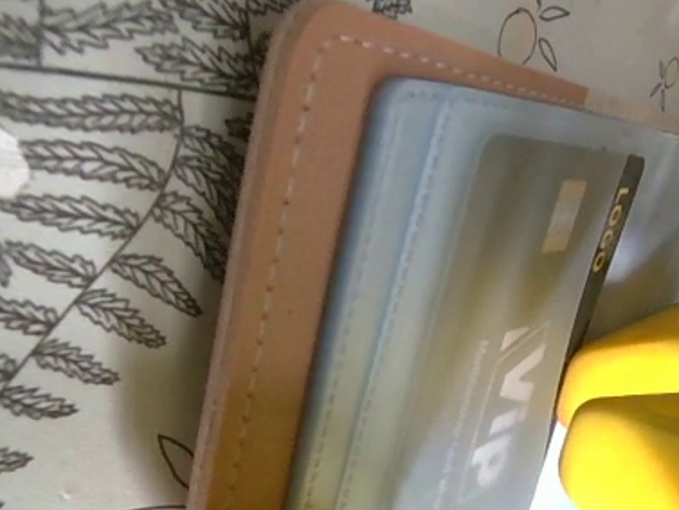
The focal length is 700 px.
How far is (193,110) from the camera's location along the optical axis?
65mm

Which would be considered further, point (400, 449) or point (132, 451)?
point (400, 449)

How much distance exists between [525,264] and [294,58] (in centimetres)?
5.3

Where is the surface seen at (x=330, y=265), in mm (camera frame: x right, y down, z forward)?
(-1, 1, 76)

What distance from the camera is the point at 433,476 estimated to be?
0.341ft

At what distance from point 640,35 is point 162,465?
0.328 feet

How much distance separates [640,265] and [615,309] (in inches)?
0.42

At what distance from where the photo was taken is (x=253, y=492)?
7.8 centimetres

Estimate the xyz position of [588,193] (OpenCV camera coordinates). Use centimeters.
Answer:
(4.0, -1.0, 11.0)

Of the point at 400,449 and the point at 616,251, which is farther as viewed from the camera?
the point at 616,251

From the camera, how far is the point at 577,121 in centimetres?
9.9

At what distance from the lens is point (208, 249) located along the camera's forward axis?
0.07 m

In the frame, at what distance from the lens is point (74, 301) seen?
0.06 metres

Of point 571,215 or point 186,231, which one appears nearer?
point 186,231

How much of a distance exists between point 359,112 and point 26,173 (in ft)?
0.10

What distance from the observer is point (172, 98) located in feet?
0.21

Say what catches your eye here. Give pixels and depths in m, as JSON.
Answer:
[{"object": "dark credit card", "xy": [517, 334], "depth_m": 0.109}]

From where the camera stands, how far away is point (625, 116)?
12.1 cm
